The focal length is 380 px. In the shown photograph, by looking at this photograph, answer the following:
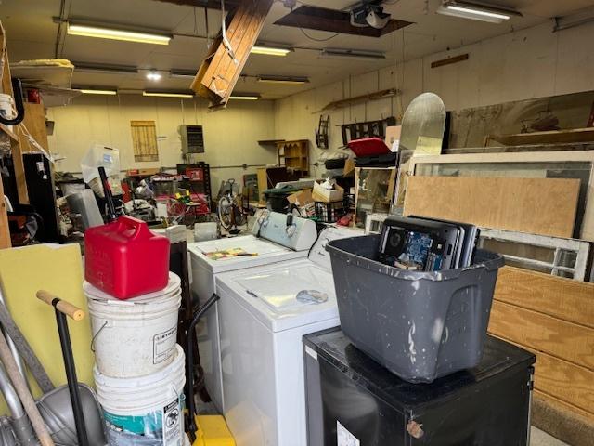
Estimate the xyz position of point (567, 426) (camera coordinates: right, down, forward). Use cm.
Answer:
(139, 104, 194)

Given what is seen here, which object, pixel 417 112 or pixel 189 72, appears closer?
pixel 417 112

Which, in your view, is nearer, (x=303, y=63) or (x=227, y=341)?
(x=227, y=341)

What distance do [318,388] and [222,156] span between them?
9.74m

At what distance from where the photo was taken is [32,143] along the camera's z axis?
2.99m

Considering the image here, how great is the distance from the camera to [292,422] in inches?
61.7

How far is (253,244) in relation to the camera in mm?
2686

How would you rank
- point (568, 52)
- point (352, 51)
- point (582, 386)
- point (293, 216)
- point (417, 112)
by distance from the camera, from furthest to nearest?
point (352, 51)
point (568, 52)
point (417, 112)
point (293, 216)
point (582, 386)

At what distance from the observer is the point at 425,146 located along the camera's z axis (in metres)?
3.14

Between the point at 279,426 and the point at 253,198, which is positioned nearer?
the point at 279,426

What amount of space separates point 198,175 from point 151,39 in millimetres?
4966

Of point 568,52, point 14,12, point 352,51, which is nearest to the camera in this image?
point 14,12

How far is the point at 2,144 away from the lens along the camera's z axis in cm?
207

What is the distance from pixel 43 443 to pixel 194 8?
4156 mm

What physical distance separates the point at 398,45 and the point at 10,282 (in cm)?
597

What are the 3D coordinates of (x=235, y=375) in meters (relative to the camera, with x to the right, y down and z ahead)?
(-0.32, 0.78, 1.95)

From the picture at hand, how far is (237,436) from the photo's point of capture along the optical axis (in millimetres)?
1994

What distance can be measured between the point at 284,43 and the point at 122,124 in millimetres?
5662

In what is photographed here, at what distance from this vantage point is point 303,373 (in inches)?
61.3

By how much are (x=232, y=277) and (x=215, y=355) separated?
0.52m

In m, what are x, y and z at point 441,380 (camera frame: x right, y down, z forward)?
(0.43, 0.47, 1.12)

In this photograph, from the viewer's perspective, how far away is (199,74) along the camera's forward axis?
288 cm

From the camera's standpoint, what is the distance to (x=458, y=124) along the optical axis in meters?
5.23
